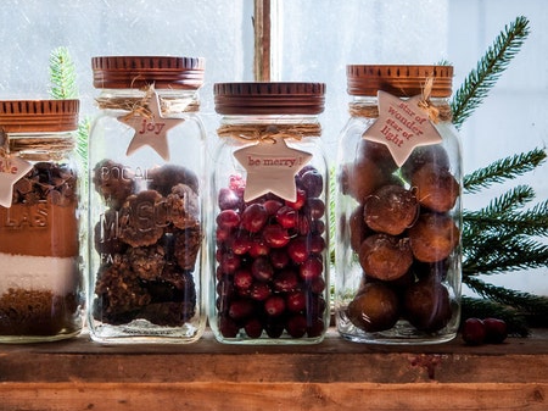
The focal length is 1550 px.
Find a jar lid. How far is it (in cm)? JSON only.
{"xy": [269, 98], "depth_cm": 108.7}
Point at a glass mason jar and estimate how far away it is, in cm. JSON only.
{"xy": [146, 200], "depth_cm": 108.8}
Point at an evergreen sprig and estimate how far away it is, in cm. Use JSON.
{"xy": [67, 90], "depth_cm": 122.4}
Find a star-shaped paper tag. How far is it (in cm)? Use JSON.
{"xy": [402, 126], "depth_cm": 108.9}
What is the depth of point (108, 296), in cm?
109.6
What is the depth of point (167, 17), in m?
1.307
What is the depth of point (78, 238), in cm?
112.7
